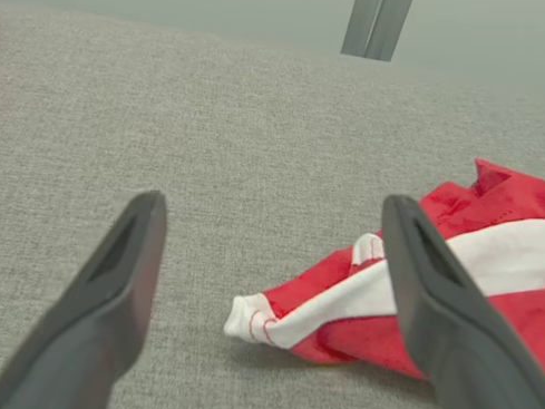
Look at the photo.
### Depth of the point at (312, 257) from the viewer?
[1] 0.245 m
[2] 0.070 m
[3] 0.131 m
1

### From the point at (280, 307), how far is the point at (312, 257)?
[1] 0.031 m
[2] 0.046 m
2

### Checking: how far is the point at (485, 214) from the point at (213, 328)?
[1] 0.066 m
[2] 0.131 m
[3] 0.034 m
[4] 0.017 m
2

### What depth does the camera see the point at (289, 151) at?
[1] 0.304 m
[2] 0.193 m
1

### What's the length of the vector from the point at (167, 39) to the point at (487, 67)?
[1] 0.539 m
[2] 0.235 m
[3] 0.356 m
1

